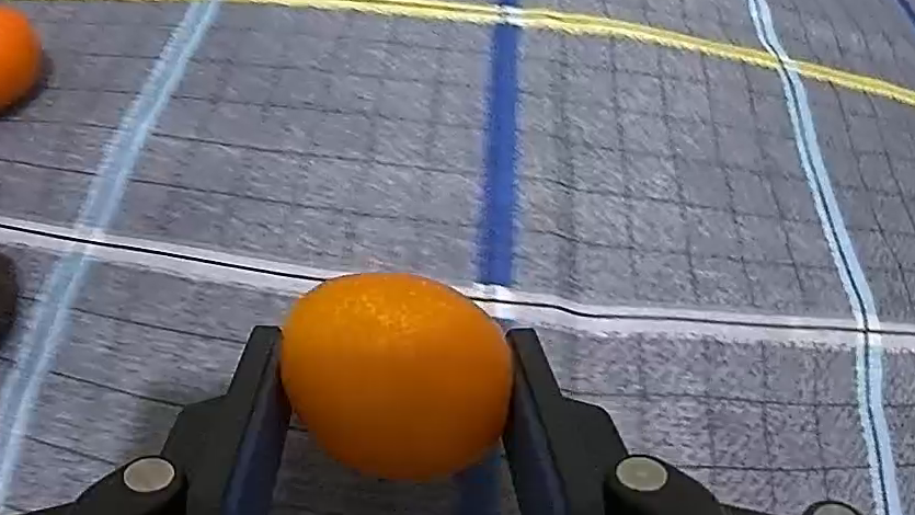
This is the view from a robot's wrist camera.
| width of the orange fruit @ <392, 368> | 3.6 cm |
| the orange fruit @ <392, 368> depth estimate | 9.4 cm |
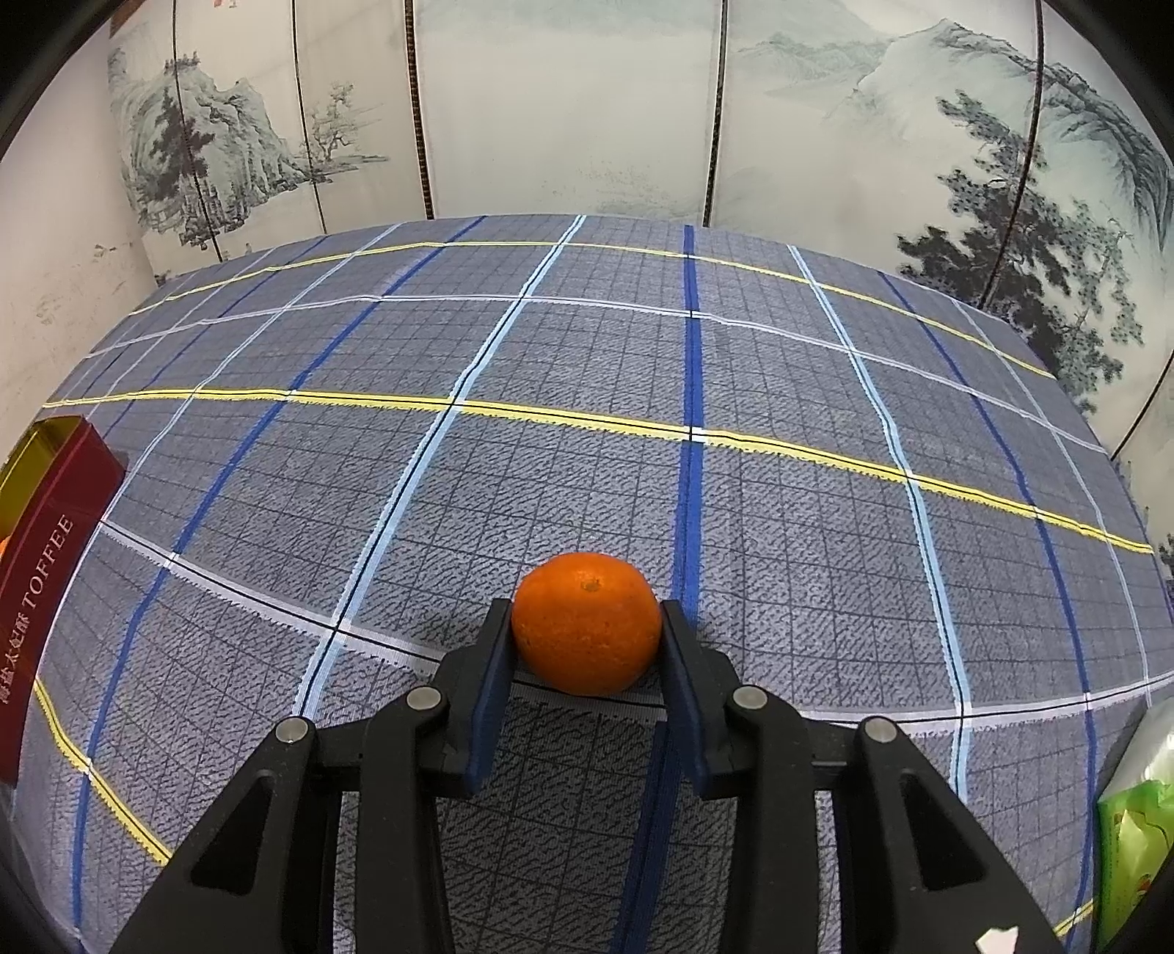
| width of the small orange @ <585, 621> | 3.5 cm |
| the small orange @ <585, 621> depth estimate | 9.7 cm |
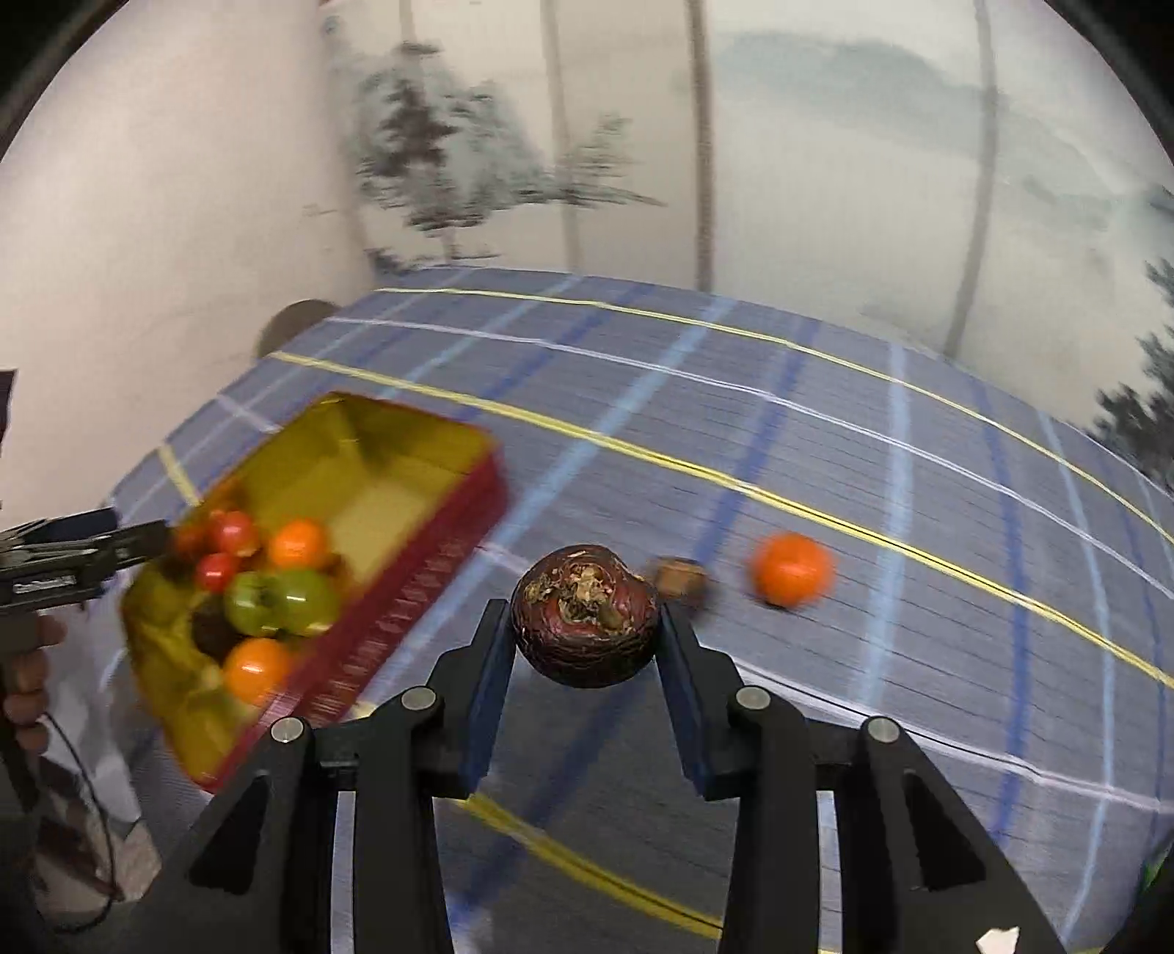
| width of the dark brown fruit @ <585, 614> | 3.6 cm |
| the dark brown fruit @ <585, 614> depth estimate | 10.0 cm |
